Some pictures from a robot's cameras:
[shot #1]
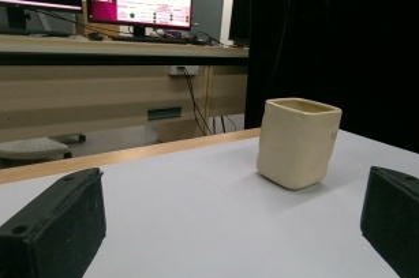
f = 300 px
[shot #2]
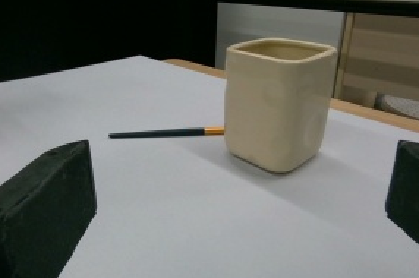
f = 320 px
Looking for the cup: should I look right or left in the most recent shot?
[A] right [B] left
A

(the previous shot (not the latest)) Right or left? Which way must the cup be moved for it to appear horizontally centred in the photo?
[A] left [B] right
A

